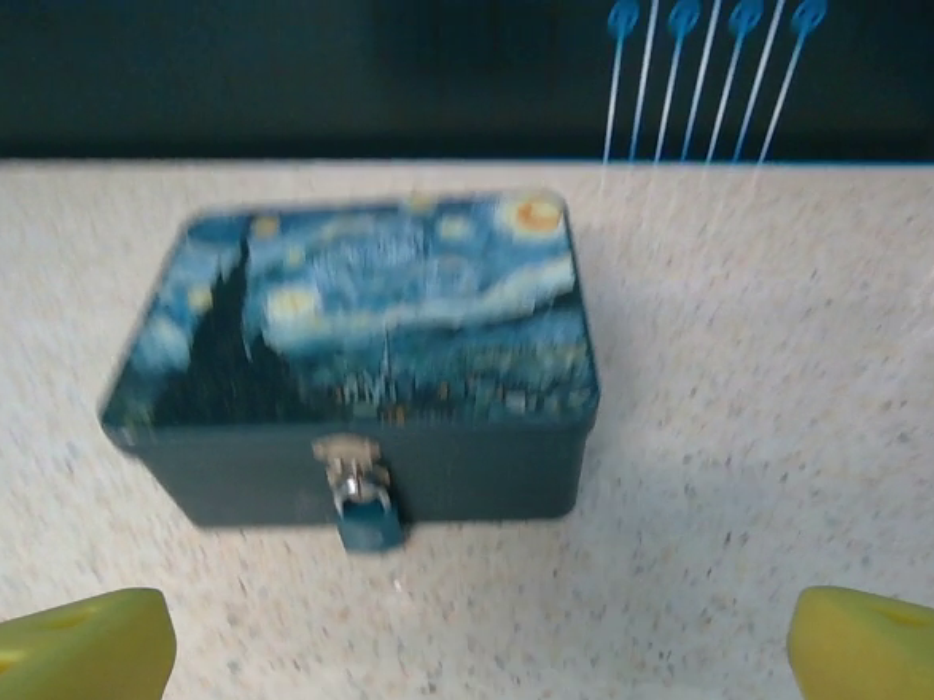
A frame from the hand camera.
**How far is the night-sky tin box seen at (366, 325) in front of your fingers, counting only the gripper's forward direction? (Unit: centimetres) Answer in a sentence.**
The approach-axis offset between the TCP and the night-sky tin box seen at (366, 325) is 15.3cm.

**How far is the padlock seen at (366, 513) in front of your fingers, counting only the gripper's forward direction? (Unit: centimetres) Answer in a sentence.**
The approach-axis offset between the TCP and the padlock seen at (366, 513) is 12.5cm.

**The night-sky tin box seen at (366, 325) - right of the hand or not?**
No.

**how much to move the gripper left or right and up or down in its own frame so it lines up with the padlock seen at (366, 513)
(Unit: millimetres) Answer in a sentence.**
The sideways and vertical offset from the gripper's axis to the padlock seen at (366, 513) is 42mm left and 76mm down.

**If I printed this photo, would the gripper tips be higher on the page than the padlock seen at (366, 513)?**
No.

